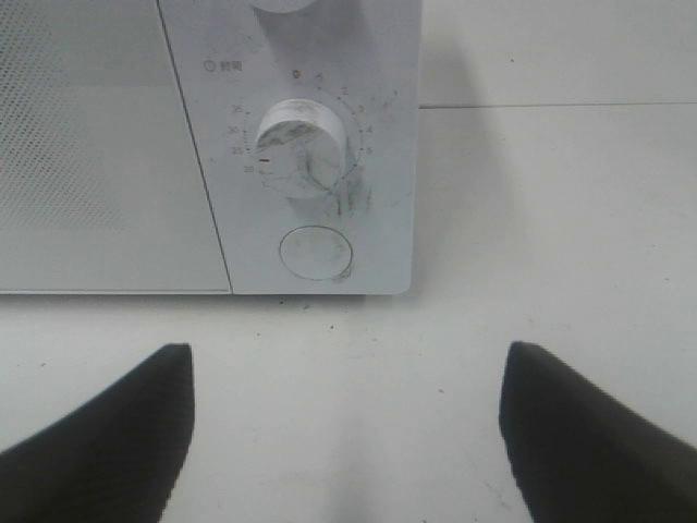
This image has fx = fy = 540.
fingers -> the timer knob: lateral, vertical, depth? Measure in inches. Roughly is fine. left 1 inch; up 1 inch; forward 4 inches
Check: the round door button lies to the left of the end effector? yes
tcp to the round door button along the approach axis, how far
Measure in inches. Roughly is fine. 6 inches
